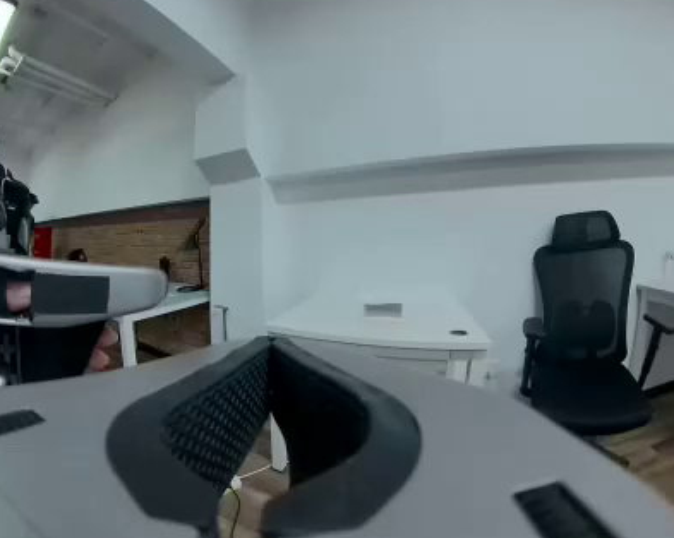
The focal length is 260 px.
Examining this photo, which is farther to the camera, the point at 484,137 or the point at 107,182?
the point at 107,182

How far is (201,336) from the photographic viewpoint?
5.995 feet

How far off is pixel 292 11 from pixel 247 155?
1161mm

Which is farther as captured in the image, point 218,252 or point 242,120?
point 218,252

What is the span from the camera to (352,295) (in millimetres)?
1515

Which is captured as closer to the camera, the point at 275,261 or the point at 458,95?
the point at 458,95

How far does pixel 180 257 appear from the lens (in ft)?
5.924

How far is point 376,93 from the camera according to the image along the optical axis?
1196 millimetres

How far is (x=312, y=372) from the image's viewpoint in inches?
3.68

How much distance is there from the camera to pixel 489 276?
4.379 feet

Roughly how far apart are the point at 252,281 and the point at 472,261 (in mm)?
1197

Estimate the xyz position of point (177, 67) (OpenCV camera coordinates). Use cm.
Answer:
(-132.9, -170.6, 150.0)

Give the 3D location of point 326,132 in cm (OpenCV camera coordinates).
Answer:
(-3.5, -73.5, 128.3)

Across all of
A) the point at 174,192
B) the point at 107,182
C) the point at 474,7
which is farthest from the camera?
the point at 107,182

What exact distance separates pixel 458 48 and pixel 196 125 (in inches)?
64.03

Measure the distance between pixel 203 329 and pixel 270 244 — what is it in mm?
939

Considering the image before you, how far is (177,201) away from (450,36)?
2.109 meters

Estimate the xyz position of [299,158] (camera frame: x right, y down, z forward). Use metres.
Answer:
(-0.197, -0.610, 1.335)

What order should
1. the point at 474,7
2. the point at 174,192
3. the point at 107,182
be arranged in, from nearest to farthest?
the point at 474,7 → the point at 174,192 → the point at 107,182

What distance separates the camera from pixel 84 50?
1.174 m

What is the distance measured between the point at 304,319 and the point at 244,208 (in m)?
0.766

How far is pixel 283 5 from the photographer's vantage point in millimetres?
1213

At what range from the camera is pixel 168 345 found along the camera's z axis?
6.336 ft
